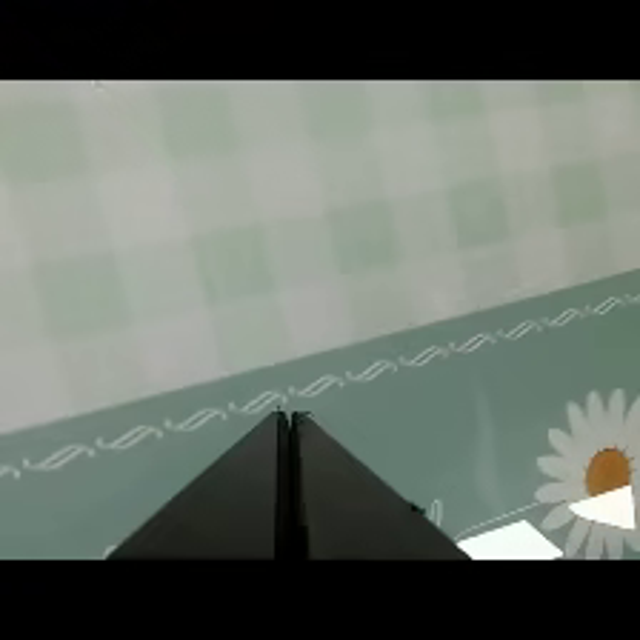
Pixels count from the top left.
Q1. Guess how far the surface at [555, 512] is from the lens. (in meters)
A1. Roughly 0.453 m.

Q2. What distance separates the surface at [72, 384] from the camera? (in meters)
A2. Roughly 0.346 m.

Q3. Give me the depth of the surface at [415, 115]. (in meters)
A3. Roughly 0.410 m.

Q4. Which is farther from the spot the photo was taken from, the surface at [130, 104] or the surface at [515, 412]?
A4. The surface at [515, 412].

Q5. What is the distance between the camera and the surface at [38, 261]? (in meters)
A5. Roughly 0.337 m.

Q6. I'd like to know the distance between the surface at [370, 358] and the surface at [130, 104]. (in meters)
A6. Roughly 0.192 m.

